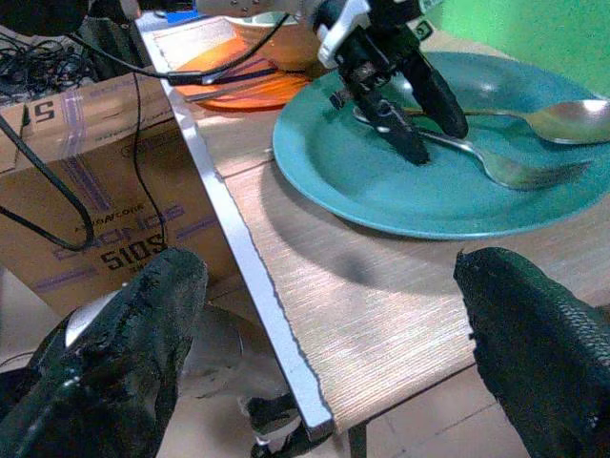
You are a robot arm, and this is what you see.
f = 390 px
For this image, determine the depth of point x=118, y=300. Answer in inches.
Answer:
2.9 in.
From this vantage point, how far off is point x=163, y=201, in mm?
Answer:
830 mm.
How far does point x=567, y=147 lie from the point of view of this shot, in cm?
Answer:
25.4 cm.
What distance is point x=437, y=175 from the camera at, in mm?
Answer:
272 mm.
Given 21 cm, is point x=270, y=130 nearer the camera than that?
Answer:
No.
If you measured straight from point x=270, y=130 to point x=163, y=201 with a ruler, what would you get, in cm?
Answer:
55.4 cm.
